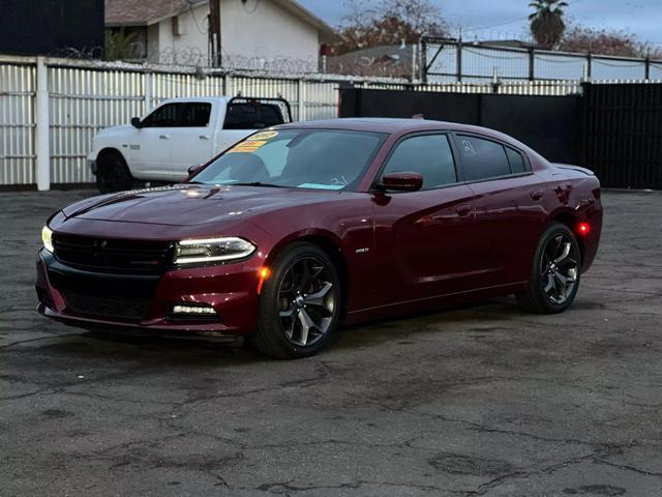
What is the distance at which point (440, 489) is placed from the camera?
15.0 ft

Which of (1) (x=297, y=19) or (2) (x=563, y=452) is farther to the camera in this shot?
(1) (x=297, y=19)

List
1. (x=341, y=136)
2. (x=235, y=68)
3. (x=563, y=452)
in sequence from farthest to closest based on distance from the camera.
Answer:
(x=235, y=68) > (x=341, y=136) > (x=563, y=452)

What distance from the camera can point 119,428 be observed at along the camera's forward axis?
5.42m

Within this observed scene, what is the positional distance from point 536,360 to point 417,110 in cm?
1698

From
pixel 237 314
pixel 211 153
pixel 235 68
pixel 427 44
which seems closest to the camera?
pixel 237 314

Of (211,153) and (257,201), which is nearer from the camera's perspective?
(257,201)

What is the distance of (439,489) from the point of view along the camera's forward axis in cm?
458

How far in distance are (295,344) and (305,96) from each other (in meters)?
19.8

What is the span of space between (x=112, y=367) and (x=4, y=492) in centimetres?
234

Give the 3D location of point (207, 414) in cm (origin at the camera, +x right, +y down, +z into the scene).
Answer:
(-63, 84, 570)

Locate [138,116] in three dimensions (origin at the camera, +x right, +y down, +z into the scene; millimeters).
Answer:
(-3959, -2706, 23062)

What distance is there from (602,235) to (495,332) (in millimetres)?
7432

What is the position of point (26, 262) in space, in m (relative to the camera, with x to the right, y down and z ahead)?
(-3.11, 0.14, 11.48)

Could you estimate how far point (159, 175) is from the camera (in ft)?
65.8

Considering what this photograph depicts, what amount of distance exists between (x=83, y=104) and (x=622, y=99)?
36.5 feet

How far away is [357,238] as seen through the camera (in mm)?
7281

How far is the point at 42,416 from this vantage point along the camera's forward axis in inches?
221

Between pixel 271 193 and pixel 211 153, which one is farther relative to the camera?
pixel 211 153

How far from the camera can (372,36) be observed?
69062 millimetres

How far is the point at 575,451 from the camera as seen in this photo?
516 centimetres

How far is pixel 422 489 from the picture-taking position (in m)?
4.58

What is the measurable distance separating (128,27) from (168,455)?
37.8m
